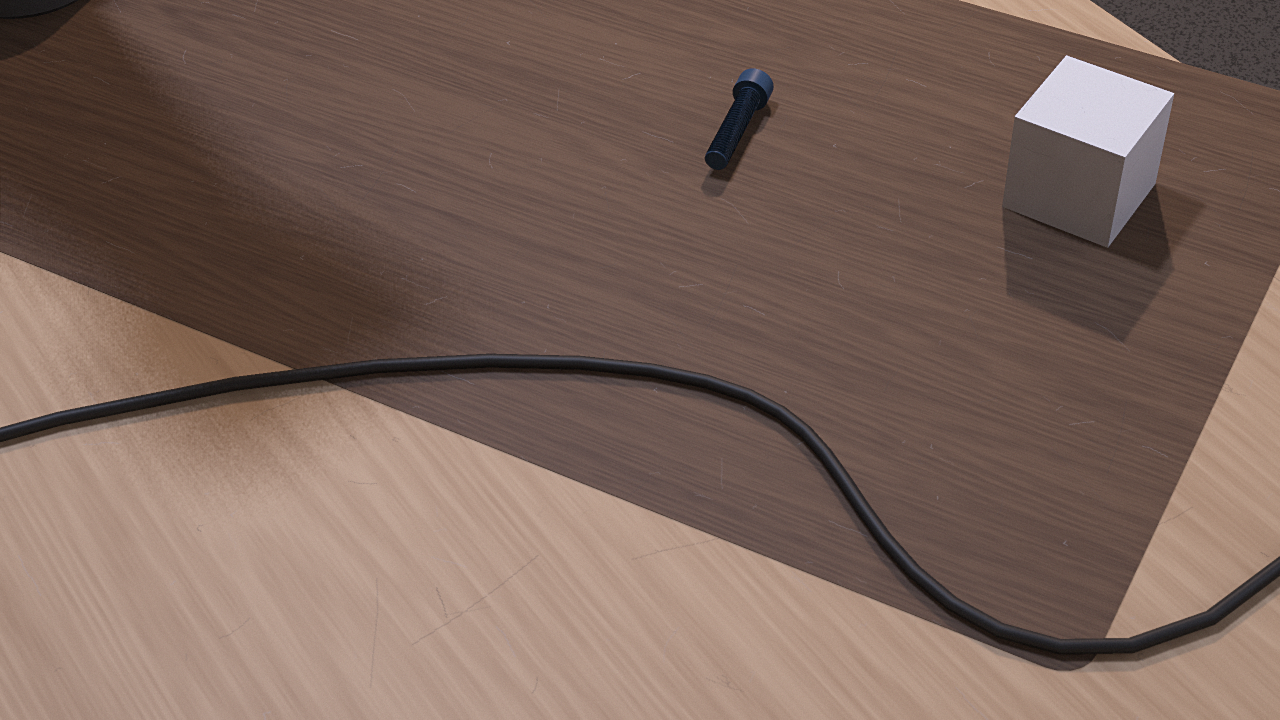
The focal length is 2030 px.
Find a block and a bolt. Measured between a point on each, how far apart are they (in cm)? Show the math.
Block: at (1086, 150), depth: about 77.1 cm
Bolt: at (739, 115), depth: about 83.8 cm
Offset across the image: about 13.0 cm
Depth offset = 83.8 - 77.1 = 6.7 cm
Distance = sqrt(offset across the image^2 + depth offset^2) = sqrt(13.0^2 + 6.7^2) = 14.6 cm
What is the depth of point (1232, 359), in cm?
75.0
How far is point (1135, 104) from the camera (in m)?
0.78
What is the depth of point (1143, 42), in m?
0.89
